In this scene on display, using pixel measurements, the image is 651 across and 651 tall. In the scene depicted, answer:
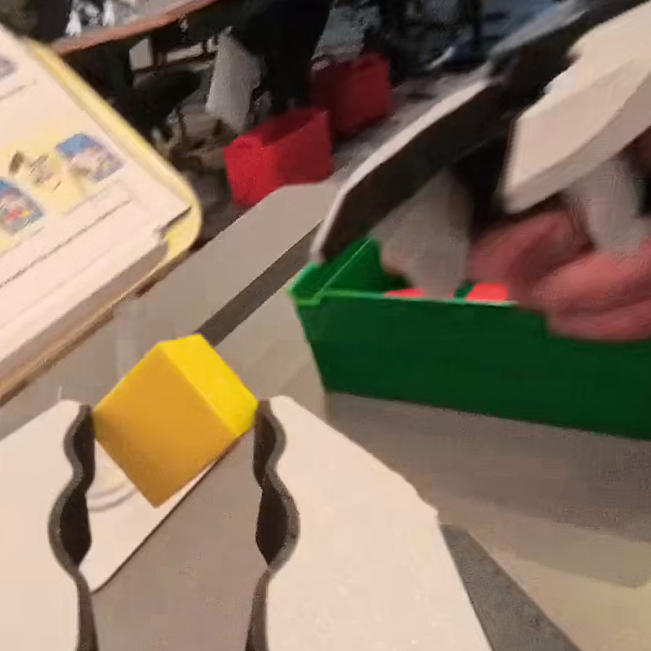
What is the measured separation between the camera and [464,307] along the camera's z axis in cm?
46.3

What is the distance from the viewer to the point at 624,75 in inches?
7.35

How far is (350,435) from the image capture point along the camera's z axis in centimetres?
51.7

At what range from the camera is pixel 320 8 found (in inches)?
138.59

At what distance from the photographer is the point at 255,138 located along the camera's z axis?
9.921 feet

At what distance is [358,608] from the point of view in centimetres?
7.6

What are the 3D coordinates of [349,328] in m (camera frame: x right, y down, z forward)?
(0.011, 0.010, 0.518)

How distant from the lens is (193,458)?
12.6cm

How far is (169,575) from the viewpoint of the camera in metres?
0.408

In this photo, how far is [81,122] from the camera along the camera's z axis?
0.513m
